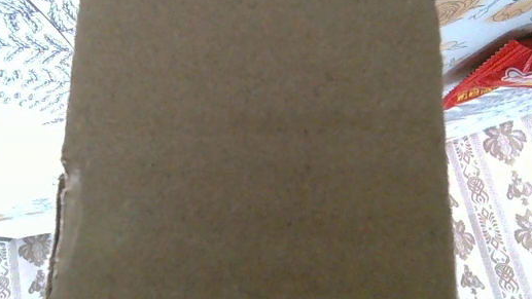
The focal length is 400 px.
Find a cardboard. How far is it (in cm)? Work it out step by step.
Location: (255, 244)
Opposite edges: (63, 151), (442, 151)
Apparent size = 442 − 63 = 379 px
True size ≈ 5.1 cm
Depth = focal length × true size / apparent size = 400 × 5.1 / 379 = 5.4 cm
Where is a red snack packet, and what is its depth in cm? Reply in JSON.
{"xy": [525, 64], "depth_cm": 19.4}
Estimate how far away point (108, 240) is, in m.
0.052
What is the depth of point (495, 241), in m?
0.606
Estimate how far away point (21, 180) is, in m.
0.285
